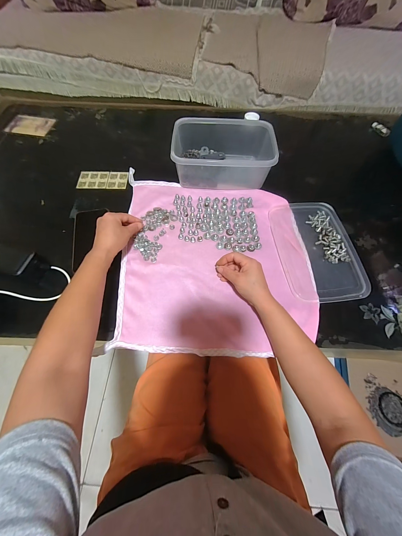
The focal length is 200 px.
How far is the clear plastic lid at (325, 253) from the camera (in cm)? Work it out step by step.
Edge pixels: (317, 203), (348, 301)
Actual size ≈ 23.4 cm
Size in the image = √((348 - 317)² + (301 - 203)²) = 103 px
Depth = focal length × actual size / size in the image = 200 × 23.4 / 103 = 45.4 cm
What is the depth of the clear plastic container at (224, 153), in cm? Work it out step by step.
Edge pixels: (170, 152), (278, 155)
Actual size ≈ 28.3 cm
Size in the image = √((278 - 170)² + (155 - 152)²) = 108 px
Depth = focal length × actual size / size in the image = 200 × 28.3 / 108 = 52.4 cm
